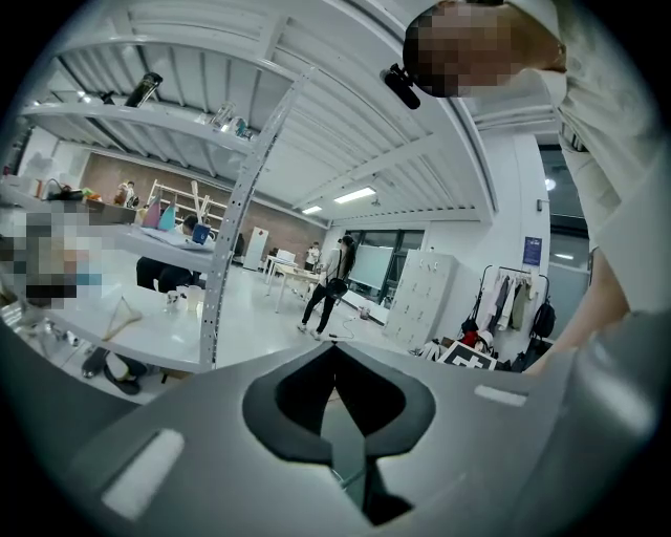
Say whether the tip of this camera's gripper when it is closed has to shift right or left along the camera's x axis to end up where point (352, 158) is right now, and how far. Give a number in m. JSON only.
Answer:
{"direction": "right", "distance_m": 0.274}

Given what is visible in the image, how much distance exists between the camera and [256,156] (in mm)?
444

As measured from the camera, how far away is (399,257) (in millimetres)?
4240

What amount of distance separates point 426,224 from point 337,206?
8.734 ft

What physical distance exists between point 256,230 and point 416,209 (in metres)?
5.131

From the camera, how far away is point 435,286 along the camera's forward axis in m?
2.562

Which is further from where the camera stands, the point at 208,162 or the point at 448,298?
the point at 448,298

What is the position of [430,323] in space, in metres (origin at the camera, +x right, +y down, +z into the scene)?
(1.665, 1.012, 2.483)

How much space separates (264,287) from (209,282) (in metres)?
3.796

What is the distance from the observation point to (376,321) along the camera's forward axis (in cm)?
400.2

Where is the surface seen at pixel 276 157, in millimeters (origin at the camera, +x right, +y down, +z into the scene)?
(-1263, -2291, 2831)

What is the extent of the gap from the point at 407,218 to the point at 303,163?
2.788 meters

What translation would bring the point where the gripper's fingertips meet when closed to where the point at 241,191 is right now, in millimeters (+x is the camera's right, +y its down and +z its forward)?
(-322, -303, 341)

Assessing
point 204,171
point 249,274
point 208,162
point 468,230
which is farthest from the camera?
point 249,274

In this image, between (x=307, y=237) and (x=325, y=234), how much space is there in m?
0.730

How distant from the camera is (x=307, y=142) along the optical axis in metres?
2.230

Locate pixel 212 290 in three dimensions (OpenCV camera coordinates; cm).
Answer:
(-42.5, 8.0, 45.9)

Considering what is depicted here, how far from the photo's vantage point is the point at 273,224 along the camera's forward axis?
5.418 m

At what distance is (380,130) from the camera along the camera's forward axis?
165.3 centimetres

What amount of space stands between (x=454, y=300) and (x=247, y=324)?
3553 millimetres

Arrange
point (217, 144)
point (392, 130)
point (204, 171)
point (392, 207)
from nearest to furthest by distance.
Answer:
point (217, 144)
point (204, 171)
point (392, 130)
point (392, 207)

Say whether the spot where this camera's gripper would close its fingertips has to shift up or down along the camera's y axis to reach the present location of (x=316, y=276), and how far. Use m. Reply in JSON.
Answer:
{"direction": "down", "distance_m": 0.135}

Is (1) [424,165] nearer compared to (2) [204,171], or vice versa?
(2) [204,171]

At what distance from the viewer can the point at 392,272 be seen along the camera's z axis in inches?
170.35

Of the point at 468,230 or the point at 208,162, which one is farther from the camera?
the point at 468,230

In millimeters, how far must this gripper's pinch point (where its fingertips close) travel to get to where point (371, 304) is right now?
4433

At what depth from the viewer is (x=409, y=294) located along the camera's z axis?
2.930 metres
